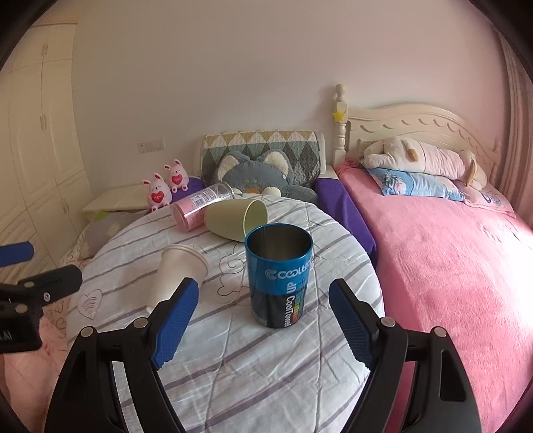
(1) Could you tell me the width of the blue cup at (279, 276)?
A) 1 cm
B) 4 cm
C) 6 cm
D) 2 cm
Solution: C
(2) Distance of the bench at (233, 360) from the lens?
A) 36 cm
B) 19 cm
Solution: B
